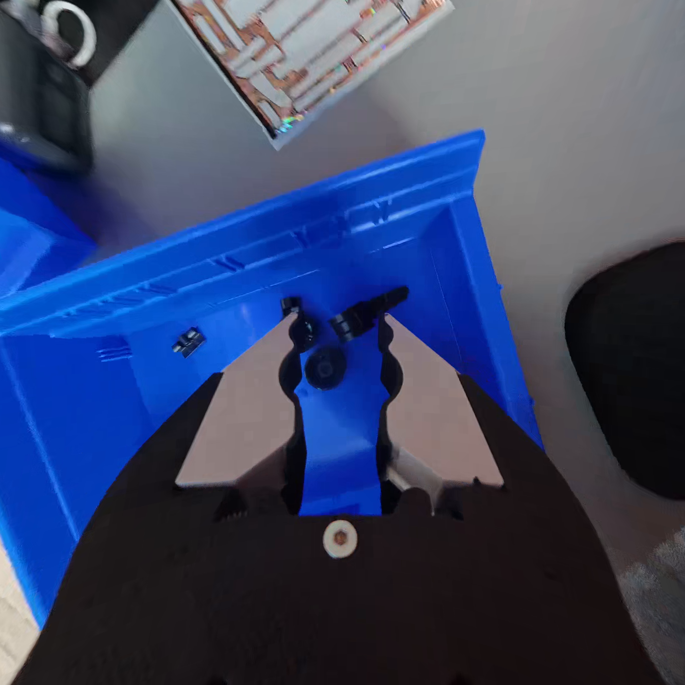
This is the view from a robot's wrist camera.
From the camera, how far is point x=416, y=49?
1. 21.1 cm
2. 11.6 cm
1.
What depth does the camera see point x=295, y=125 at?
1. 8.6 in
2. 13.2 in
1.
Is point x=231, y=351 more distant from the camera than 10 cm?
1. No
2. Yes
2.
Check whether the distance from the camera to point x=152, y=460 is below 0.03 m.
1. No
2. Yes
1.
